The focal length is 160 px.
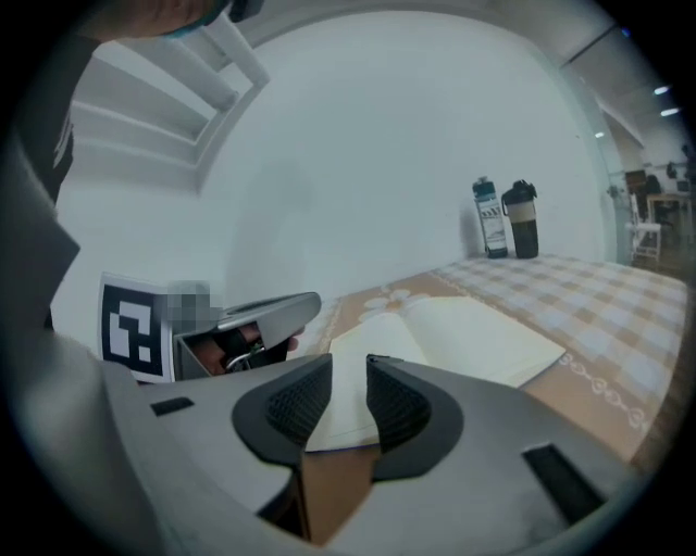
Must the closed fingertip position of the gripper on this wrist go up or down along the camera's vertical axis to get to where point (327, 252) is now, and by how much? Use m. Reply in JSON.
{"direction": "up", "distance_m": 0.131}

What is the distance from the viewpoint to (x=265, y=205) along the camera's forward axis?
0.585 metres

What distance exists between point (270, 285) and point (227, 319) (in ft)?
1.922

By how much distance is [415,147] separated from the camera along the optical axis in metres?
0.487

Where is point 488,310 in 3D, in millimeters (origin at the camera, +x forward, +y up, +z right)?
(214, -59, 227)

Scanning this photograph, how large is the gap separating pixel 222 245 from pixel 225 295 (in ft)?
0.777

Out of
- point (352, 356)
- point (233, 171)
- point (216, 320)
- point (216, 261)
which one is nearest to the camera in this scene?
point (216, 320)

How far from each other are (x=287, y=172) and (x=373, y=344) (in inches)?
25.80

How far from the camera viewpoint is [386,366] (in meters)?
0.089

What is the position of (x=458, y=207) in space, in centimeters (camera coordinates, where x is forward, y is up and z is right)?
(50.8, 24.1, 40.0)

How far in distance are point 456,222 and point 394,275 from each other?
0.996ft

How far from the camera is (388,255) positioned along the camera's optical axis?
565 mm

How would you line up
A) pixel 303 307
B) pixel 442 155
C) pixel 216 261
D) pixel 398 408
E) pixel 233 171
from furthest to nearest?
pixel 216 261, pixel 233 171, pixel 442 155, pixel 303 307, pixel 398 408

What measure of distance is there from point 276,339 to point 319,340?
0.746 feet

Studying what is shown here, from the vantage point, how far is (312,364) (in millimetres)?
93

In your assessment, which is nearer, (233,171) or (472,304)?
(472,304)

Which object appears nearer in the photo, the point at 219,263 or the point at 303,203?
the point at 303,203

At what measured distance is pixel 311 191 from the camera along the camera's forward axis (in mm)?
557

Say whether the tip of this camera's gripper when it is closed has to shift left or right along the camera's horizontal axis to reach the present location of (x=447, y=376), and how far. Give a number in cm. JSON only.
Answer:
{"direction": "right", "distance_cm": 5.7}

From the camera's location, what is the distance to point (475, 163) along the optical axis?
467 millimetres

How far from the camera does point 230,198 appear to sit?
1.964 feet

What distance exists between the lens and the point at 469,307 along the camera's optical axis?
0.234m

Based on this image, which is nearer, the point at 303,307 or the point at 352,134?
the point at 303,307

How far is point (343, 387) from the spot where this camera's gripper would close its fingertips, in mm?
121

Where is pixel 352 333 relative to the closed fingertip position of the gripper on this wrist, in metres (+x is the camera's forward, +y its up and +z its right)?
(0.192, -0.061, 0.015)

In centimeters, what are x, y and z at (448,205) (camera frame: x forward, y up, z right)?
(51.2, 24.6, 36.0)

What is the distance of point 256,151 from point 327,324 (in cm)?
75.6
